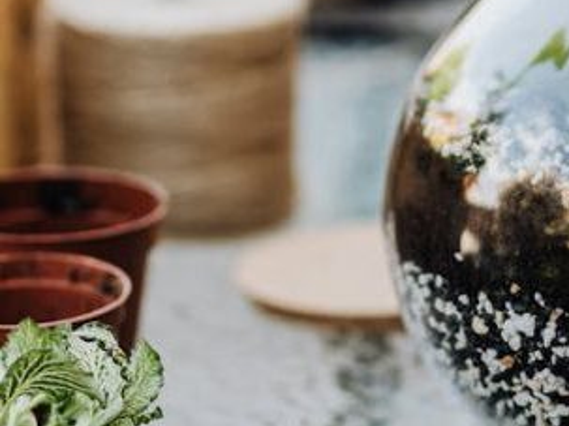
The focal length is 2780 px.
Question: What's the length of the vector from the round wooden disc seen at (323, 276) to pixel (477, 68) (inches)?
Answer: 8.5 inches

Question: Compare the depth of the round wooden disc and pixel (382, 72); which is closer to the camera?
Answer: the round wooden disc

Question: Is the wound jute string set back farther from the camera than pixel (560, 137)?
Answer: yes

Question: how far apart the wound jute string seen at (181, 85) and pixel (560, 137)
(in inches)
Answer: 12.4 inches

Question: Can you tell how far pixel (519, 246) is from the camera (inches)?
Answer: 30.3 inches

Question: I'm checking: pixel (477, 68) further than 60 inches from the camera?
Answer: no

